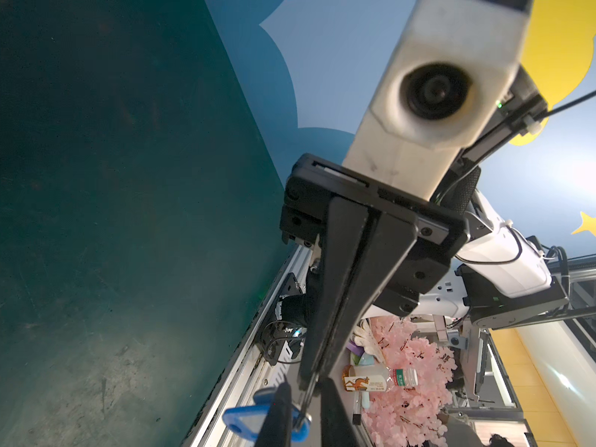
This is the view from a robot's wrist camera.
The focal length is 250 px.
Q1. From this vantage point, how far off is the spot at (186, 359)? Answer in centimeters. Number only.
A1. 30.8

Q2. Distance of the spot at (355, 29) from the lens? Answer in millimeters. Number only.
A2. 559

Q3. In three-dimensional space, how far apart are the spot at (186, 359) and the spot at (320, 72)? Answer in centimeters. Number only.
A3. 59.9

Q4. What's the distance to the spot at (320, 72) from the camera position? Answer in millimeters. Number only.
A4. 608

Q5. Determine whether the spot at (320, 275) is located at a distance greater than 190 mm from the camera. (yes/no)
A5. no

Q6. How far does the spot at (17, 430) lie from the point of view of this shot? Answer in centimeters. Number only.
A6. 17.6

